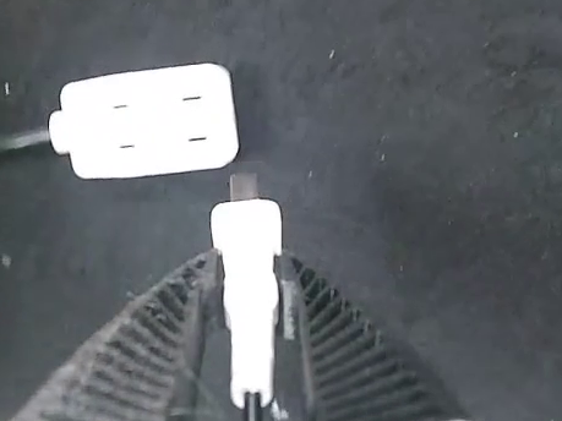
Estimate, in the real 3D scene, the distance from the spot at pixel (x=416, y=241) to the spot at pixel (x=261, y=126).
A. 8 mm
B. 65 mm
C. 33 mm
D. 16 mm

B.

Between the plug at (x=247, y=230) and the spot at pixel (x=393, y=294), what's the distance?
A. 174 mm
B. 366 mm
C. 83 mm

C.

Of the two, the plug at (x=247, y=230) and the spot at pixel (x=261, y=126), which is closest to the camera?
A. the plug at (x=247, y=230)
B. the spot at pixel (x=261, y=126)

A.

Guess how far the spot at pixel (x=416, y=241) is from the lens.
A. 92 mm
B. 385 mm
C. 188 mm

C.

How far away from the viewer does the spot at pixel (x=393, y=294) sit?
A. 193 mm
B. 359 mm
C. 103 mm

A.

